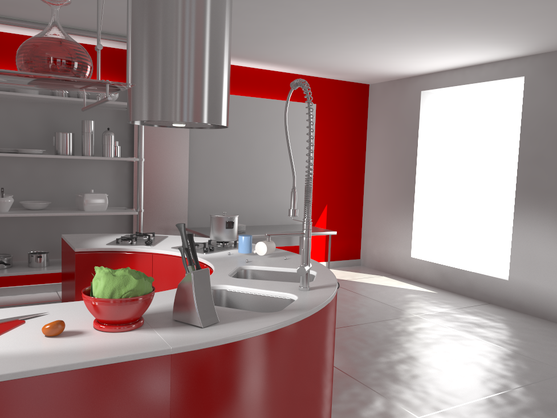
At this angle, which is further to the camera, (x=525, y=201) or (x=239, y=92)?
(x=239, y=92)

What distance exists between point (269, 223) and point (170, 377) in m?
4.77

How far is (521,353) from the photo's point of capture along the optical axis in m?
4.02

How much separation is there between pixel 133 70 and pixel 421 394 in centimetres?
269

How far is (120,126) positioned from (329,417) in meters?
3.93

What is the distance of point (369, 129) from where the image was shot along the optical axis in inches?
283

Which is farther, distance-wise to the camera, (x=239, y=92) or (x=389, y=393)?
(x=239, y=92)

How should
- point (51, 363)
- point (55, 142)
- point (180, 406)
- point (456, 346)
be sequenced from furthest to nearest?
point (55, 142) → point (456, 346) → point (180, 406) → point (51, 363)

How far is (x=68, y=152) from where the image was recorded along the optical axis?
4.58 m

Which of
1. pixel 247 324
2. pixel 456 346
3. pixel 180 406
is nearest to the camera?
pixel 180 406

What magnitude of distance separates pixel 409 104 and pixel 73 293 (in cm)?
489

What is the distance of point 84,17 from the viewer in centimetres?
429

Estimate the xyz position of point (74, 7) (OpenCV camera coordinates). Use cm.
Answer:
(-162, -160, 401)

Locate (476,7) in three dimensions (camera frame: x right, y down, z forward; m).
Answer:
(1.43, -1.45, 3.65)

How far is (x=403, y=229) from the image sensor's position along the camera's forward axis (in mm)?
6626

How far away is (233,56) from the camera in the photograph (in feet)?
18.5

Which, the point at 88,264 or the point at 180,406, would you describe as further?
the point at 88,264

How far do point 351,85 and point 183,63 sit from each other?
14.7 ft

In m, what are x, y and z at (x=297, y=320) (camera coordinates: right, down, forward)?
(0.07, 0.40, 1.81)

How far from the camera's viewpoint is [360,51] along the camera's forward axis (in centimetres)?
518

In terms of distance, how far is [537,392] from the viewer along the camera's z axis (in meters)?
3.31

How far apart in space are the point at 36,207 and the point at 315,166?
3564 mm

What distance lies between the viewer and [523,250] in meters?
5.17
